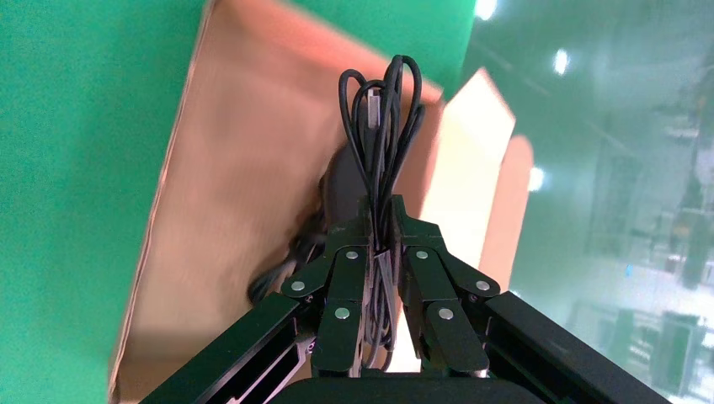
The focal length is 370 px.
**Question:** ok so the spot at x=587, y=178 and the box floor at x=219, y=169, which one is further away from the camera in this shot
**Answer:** spot at x=587, y=178

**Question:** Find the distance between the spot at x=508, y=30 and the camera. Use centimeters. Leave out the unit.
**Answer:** 41.6

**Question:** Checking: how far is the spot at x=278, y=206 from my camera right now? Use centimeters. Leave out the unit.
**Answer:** 27.2

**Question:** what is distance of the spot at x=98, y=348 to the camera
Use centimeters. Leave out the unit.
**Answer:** 21.5

